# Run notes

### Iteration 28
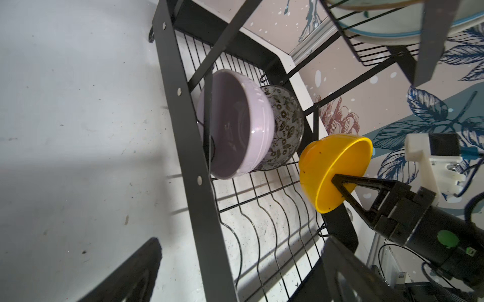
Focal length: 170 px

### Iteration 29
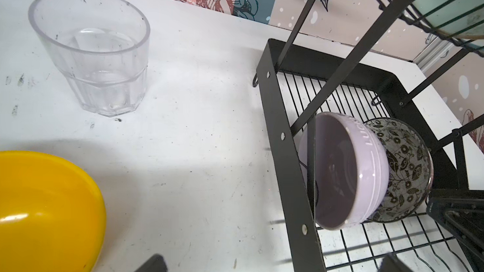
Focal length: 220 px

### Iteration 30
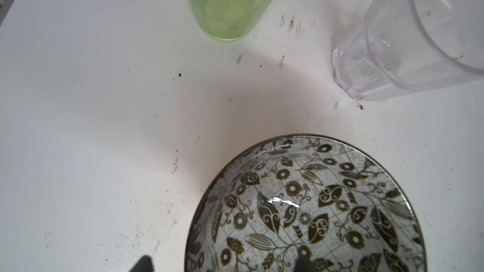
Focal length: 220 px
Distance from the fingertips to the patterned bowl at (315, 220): 4.0 inches.

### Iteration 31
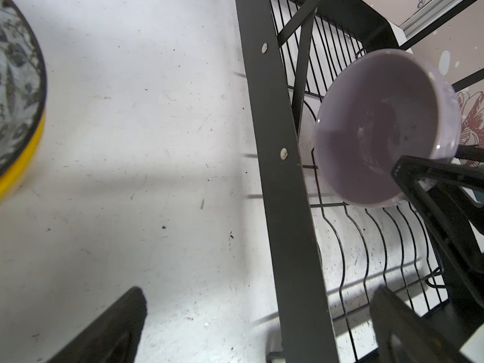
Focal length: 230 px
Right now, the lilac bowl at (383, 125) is 7.5 inches from the gripper tips.
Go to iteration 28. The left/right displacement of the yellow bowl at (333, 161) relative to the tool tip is 4.4 inches right.
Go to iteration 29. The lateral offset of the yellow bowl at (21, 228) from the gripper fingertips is 7.6 inches left.
